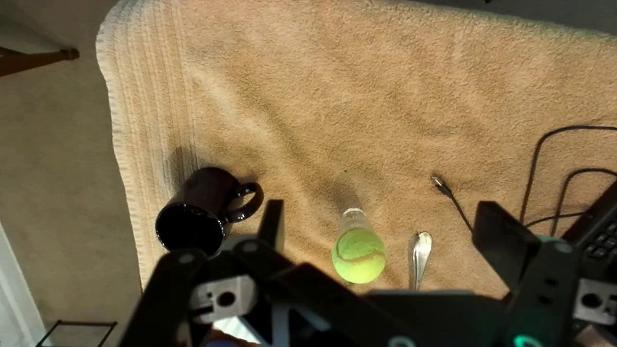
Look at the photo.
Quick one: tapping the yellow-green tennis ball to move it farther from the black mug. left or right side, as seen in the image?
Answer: Left
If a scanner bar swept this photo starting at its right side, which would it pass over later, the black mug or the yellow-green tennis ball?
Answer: The black mug
